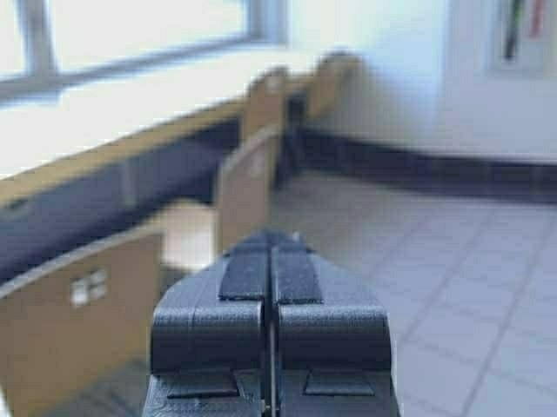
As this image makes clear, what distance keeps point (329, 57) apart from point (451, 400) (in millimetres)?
1679

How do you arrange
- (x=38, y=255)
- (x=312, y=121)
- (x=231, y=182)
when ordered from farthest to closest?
(x=312, y=121) → (x=38, y=255) → (x=231, y=182)

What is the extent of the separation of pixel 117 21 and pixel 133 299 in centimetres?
159.8

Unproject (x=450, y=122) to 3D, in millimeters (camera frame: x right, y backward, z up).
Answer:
(892, -2975, 524)

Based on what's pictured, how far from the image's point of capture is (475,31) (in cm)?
277.0

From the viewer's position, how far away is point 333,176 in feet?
10.39

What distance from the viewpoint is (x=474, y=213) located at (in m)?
2.78

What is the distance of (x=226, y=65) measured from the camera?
274.1cm

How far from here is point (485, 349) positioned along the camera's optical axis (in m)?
1.90

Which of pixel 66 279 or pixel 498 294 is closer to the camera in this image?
pixel 66 279

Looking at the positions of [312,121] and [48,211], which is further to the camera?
[312,121]

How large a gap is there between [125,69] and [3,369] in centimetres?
172.1

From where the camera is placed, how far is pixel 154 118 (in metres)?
1.99

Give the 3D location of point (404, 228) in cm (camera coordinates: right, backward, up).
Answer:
(58.2, -265.2, -2.1)

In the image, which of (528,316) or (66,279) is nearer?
(66,279)

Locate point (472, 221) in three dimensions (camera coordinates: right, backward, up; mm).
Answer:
(913, -2701, 7)

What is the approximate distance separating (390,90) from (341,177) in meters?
0.53

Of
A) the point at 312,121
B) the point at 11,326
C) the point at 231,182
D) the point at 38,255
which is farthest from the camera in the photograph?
the point at 312,121

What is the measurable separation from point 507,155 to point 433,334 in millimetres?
1404

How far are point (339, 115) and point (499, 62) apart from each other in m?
0.87

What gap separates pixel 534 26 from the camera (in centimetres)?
270.2

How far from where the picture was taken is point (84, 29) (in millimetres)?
2247

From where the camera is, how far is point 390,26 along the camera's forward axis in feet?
9.56
